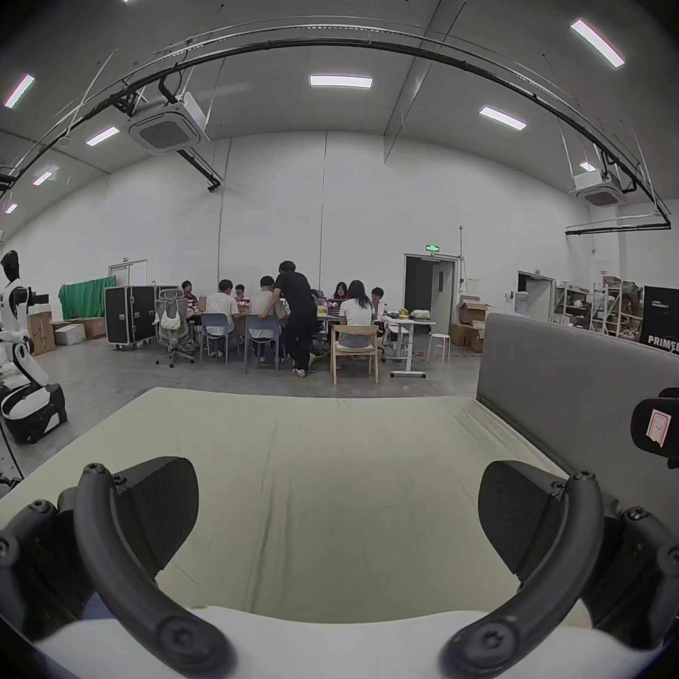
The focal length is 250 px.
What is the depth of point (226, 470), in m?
0.699
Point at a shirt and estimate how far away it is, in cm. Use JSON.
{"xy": [295, 286], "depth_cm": 290.7}
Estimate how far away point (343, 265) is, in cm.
579.0
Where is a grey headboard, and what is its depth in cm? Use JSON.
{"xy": [551, 364], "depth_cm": 77.1}
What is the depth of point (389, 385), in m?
2.942
